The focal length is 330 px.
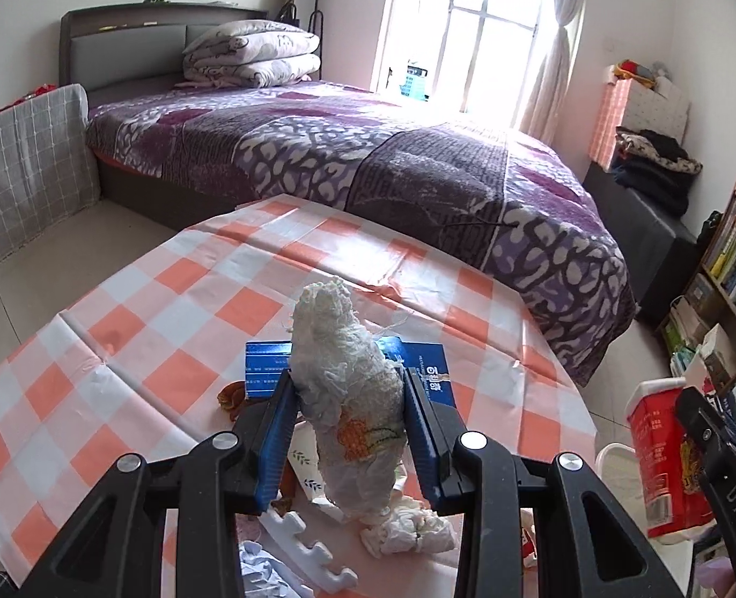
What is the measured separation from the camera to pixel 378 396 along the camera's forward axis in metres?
0.100

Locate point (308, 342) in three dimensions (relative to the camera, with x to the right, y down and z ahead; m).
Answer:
(-0.019, 0.014, 0.102)

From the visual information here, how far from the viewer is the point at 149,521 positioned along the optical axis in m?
0.050

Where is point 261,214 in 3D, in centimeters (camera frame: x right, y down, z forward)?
(-16.9, -13.5, 49.8)

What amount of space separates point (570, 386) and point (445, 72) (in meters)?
2.515

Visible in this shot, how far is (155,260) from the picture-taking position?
14.87 inches

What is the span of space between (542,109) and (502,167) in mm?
1720

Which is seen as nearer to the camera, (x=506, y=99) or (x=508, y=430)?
(x=508, y=430)

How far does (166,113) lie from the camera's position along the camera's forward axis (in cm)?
76.6

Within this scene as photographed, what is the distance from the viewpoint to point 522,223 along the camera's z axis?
0.499m

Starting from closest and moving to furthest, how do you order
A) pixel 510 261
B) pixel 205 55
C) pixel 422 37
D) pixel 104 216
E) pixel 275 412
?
pixel 275 412
pixel 510 261
pixel 104 216
pixel 205 55
pixel 422 37

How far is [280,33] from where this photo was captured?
4.296 ft

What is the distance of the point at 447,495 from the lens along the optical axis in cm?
6.2

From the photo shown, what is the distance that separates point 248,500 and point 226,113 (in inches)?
36.24

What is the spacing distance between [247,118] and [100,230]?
25.86 inches

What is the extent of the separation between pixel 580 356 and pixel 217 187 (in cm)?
82.0

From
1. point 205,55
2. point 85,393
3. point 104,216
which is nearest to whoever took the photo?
point 85,393

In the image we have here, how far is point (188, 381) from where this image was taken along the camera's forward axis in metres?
0.265

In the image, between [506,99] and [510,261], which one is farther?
[506,99]

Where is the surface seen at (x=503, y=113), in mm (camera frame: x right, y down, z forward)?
(1045, -1397, 2071)

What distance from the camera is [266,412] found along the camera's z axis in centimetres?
8.8

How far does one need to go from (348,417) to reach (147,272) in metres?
0.388

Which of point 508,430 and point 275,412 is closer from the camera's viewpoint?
point 275,412
